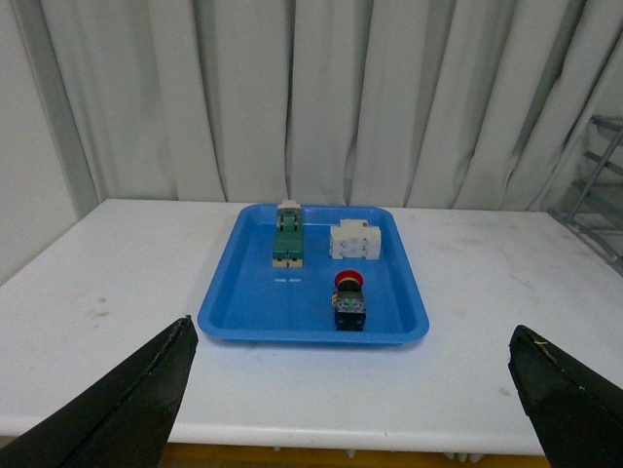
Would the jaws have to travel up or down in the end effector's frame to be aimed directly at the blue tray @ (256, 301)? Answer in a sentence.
For pointing at the blue tray @ (256, 301), the required vertical shift in the end effector's frame is down.
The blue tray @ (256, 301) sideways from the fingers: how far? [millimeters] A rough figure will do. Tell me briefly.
80 millimeters left to line up with the blue tray.
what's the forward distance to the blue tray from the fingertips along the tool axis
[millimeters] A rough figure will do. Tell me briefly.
About 324 millimeters along the axis.
